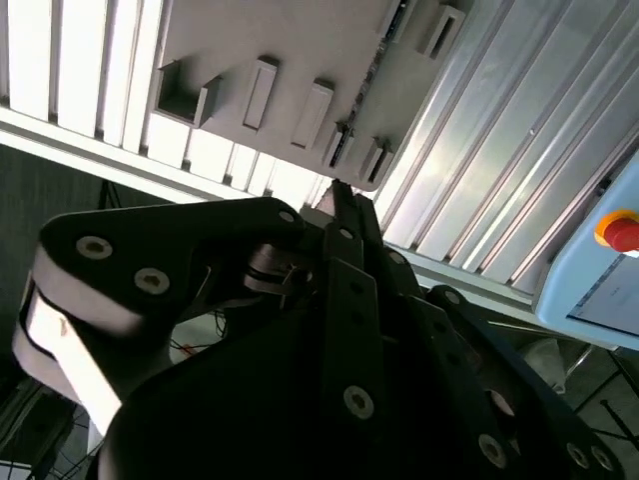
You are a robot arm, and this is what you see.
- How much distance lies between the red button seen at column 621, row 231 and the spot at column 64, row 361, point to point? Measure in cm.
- It comes to 40.4 centimetres.
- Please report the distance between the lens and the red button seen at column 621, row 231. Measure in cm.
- 33.5 centimetres, roughly.
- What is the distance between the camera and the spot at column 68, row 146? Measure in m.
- Looks like 0.362 metres.
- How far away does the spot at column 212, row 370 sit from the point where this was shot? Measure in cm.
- Roughly 6.8 centimetres.
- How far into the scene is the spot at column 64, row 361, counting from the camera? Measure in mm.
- The camera is 77 millimetres from the spot at column 64, row 361.
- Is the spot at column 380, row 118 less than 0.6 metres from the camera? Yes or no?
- Yes
